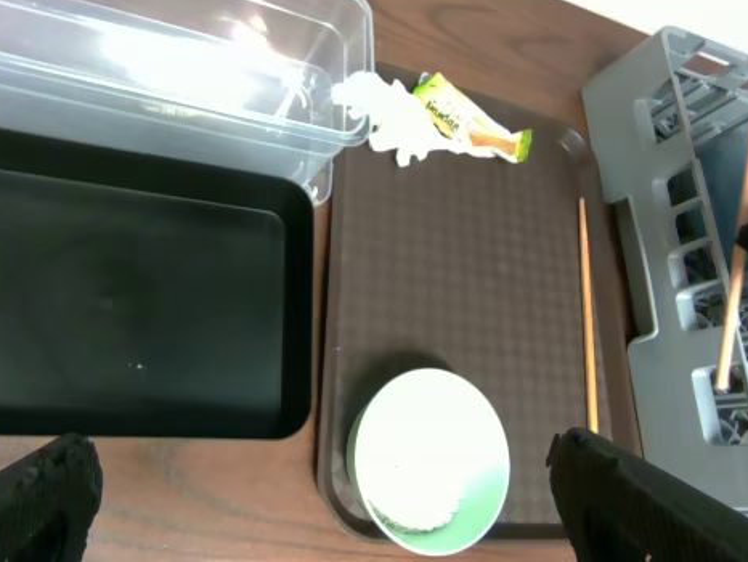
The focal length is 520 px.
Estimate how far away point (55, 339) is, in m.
0.338
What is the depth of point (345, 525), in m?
0.361
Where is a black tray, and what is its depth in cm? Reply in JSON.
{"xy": [69, 296], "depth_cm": 34.9}
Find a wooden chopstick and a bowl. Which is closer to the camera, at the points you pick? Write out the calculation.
Wooden chopstick: at (737, 272), depth ~ 42.8 cm
Bowl: at (426, 450), depth ~ 38.6 cm
Comparison: 38.6 < 42.8
Closer: bowl
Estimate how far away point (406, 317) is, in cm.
43.2
